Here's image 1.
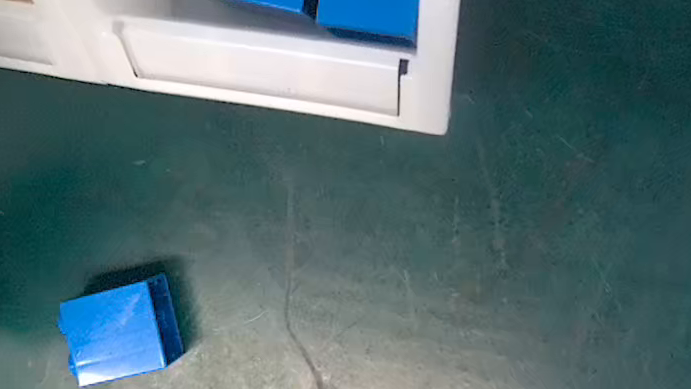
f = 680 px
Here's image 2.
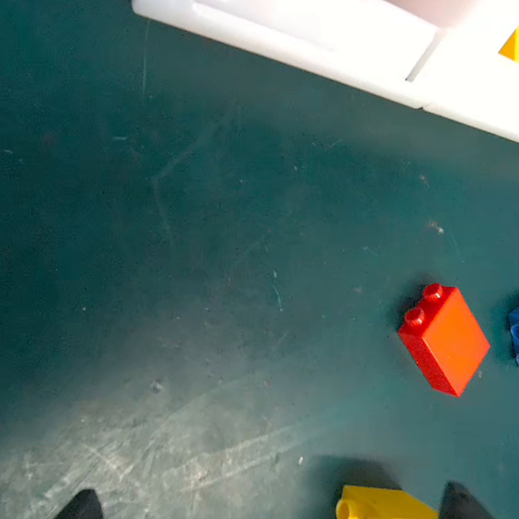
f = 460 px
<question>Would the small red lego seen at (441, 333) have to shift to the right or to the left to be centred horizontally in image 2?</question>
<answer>left</answer>
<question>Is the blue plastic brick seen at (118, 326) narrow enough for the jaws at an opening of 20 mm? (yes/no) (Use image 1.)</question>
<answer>no</answer>
